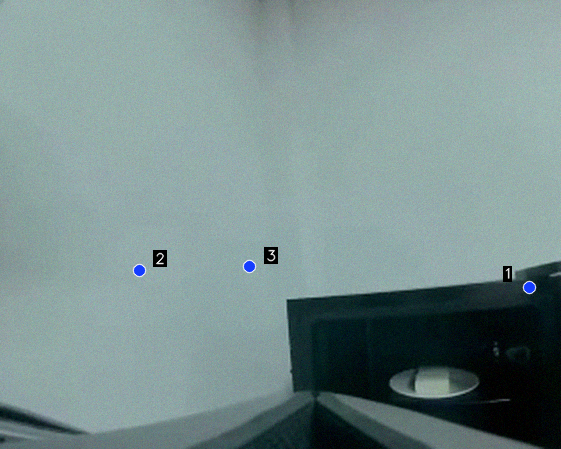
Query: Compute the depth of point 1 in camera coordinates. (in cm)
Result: About 22.7 centimetres
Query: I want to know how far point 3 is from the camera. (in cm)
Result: About 85.5 centimetres
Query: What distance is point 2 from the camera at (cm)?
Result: About 56.6 centimetres
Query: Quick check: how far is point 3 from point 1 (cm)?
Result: About 74.0 centimetres
